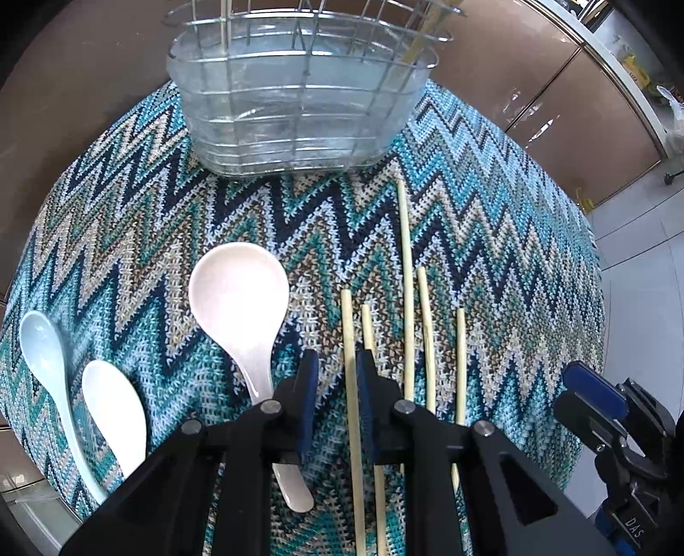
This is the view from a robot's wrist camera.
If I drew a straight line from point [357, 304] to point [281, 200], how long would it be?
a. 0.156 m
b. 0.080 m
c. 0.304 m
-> b
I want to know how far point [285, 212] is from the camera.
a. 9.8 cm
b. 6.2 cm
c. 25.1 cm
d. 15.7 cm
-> d
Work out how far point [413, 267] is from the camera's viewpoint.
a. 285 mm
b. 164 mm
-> b
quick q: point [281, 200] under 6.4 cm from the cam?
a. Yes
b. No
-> b
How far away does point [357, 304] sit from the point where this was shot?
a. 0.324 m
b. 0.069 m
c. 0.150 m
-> c
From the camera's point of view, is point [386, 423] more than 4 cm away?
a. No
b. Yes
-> b
